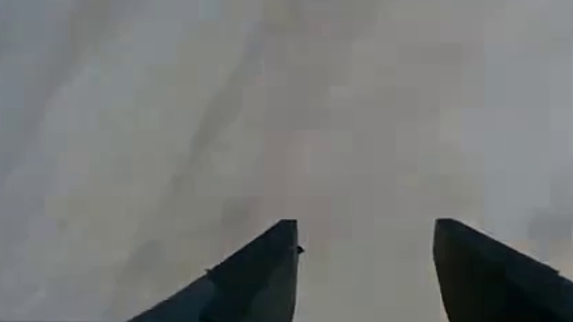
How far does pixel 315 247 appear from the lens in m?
0.155

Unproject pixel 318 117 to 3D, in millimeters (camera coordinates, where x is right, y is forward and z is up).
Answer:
(12, 156, 15)

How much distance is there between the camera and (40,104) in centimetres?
17.0

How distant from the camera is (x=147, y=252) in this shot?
163mm

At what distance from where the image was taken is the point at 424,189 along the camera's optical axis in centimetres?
15.0

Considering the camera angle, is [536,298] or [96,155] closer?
[536,298]

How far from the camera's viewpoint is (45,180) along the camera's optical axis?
0.554 feet

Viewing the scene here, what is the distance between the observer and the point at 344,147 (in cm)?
15.4

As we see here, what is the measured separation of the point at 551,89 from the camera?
145 mm

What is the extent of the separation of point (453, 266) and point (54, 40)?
6.30 inches

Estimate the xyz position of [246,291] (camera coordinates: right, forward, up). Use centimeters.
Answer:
(-0.6, 6.9, -2.0)

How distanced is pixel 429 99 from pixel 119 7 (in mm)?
117

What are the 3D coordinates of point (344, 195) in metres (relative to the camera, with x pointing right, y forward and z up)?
(0.020, 0.154, -0.012)

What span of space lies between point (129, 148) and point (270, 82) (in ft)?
0.186

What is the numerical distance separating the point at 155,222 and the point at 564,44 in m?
0.156

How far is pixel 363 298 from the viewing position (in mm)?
152

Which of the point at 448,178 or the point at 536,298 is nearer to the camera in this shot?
the point at 536,298

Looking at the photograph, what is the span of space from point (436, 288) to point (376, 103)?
2.64 inches

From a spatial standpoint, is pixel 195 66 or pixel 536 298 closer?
pixel 536 298

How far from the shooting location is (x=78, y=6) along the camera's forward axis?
169mm

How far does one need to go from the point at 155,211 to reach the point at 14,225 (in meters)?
0.055
